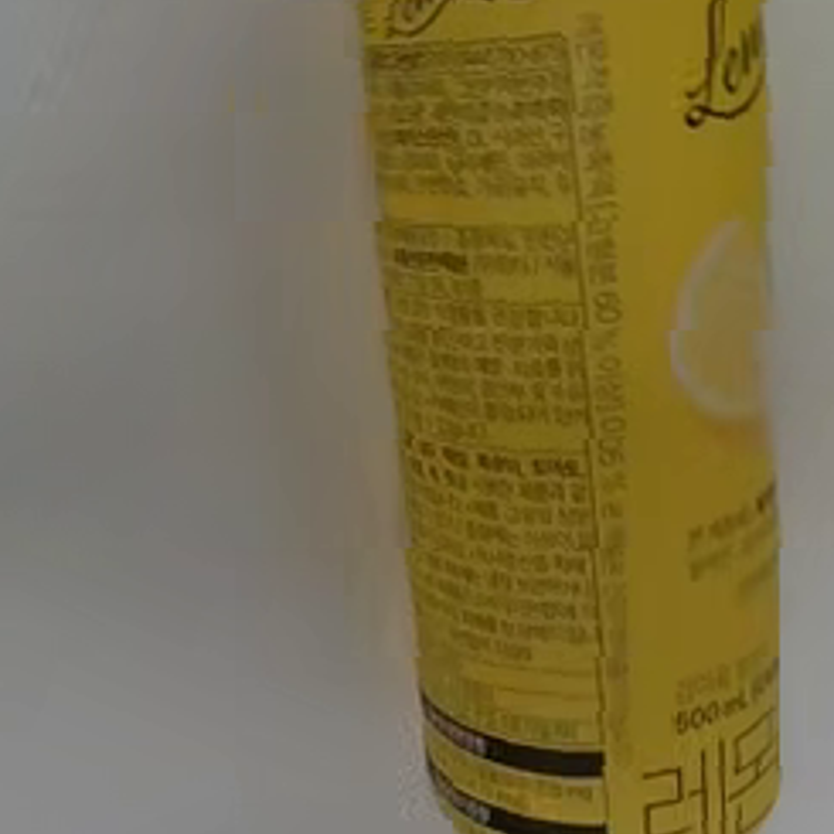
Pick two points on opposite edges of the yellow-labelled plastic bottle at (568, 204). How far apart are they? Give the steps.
Actual span ≈ 5.7 cm
Endpoints: (384, 213), (765, 195)
Span in the image = √((765 - 384)² + (213 - 195)²) = 381 px
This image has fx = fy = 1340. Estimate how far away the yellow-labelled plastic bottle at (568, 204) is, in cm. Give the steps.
Distance = focal length × actual span / span in the image = 1340 × 5.7 / 381 = 20.0 cm
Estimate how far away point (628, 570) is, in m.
0.20
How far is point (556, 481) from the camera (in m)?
0.20
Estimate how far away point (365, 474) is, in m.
0.25
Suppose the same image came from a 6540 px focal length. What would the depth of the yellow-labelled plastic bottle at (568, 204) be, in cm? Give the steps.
Distance = focal length × actual span / span in the image = 6540 × 5.7 / 381 = 97.8 cm
